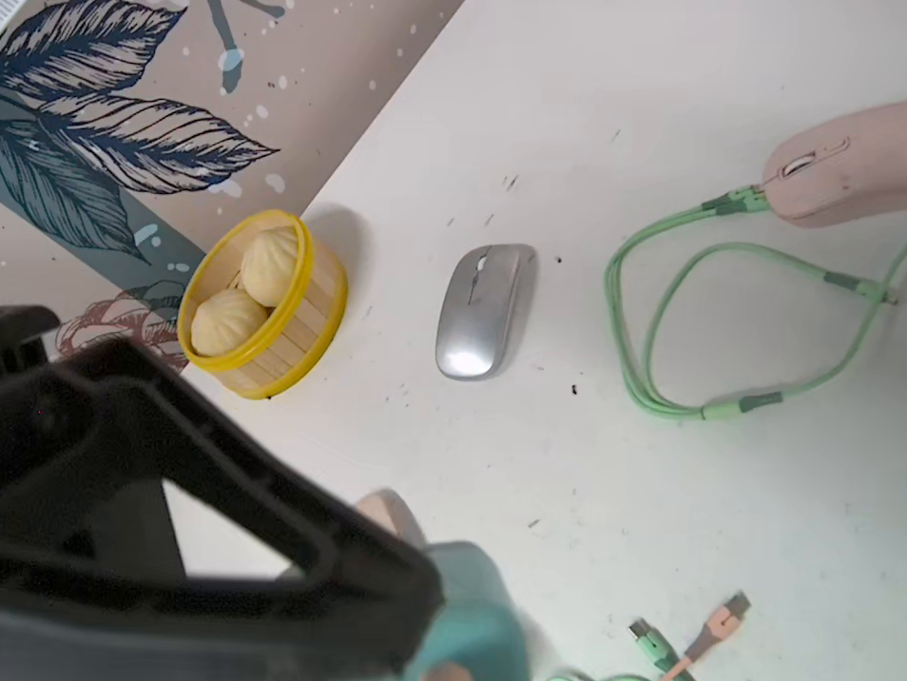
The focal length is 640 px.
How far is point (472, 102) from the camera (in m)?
0.637
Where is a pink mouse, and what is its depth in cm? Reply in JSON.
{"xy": [879, 160], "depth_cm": 35.8}
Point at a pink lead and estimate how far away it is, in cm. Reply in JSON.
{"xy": [721, 624], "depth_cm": 32.8}
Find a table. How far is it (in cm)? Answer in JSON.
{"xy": [762, 45], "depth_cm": 47.8}
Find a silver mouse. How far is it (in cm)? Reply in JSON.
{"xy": [485, 306], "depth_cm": 48.5}
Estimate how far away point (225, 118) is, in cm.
69.4
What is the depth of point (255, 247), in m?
0.596
